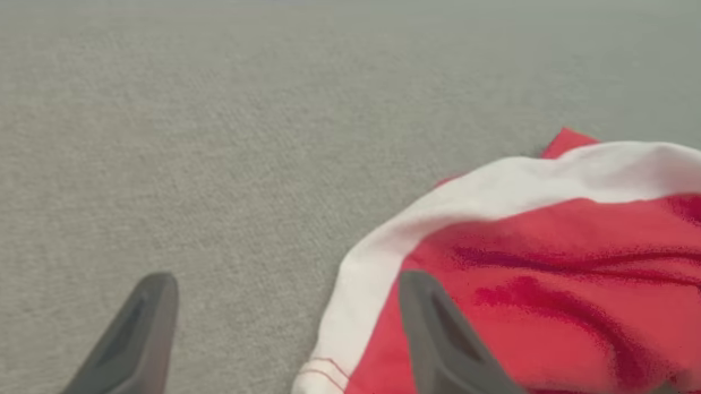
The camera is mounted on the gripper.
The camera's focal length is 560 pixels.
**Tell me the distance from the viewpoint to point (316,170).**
250 millimeters

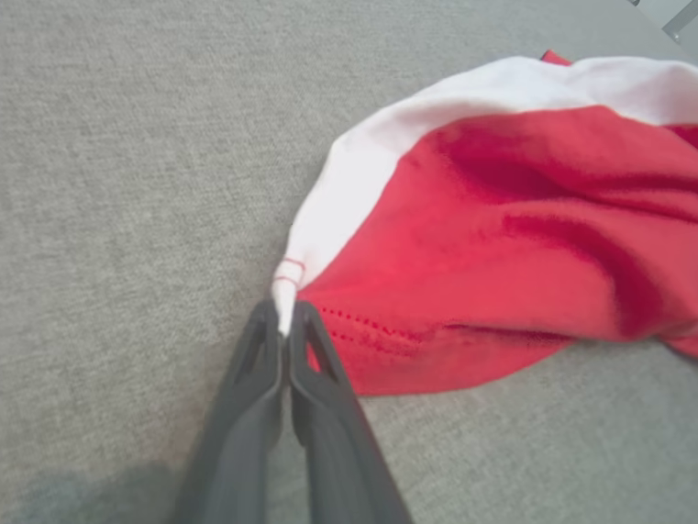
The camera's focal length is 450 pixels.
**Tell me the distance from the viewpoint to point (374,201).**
135 millimeters

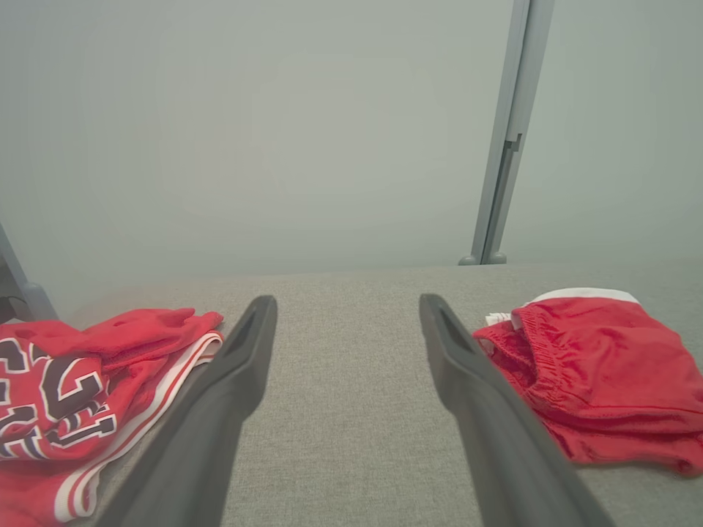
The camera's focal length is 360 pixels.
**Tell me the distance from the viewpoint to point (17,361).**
250 millimeters

